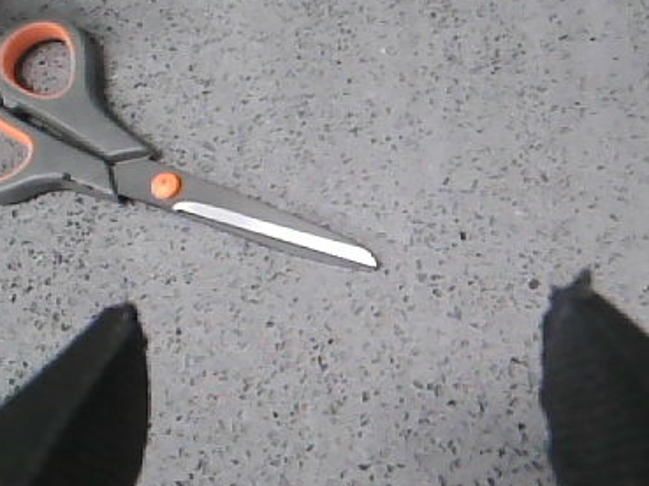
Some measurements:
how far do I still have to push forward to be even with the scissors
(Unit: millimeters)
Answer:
195 millimetres in the pointing direction.
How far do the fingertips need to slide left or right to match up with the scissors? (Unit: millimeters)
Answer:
96 millimetres left.
